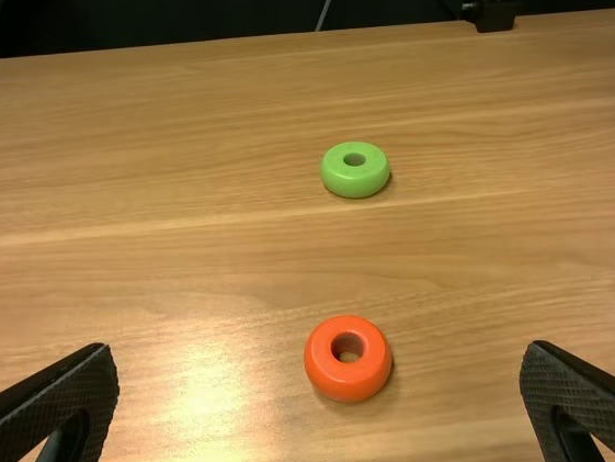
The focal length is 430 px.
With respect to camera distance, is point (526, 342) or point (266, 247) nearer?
point (526, 342)

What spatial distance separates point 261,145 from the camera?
0.376 metres

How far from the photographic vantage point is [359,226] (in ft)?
0.978

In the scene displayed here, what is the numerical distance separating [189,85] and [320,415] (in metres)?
0.387

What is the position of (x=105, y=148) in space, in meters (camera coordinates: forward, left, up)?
(0.387, 0.182, 0.074)

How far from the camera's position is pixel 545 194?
1.017ft

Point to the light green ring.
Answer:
(354,183)

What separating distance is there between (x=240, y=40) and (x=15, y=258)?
0.389m

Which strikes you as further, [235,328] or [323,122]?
[323,122]

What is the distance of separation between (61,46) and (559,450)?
72.0 centimetres

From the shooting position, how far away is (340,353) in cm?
22.2

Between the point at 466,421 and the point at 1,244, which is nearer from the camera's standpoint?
the point at 466,421

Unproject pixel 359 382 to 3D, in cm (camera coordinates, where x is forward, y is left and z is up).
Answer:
(19.9, -2.4, -7.0)

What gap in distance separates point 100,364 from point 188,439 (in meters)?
0.148

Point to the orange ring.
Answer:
(349,387)

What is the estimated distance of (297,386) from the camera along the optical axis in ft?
0.717

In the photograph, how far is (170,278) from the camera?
27.5cm

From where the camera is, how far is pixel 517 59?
1.544 feet

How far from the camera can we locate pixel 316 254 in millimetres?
283
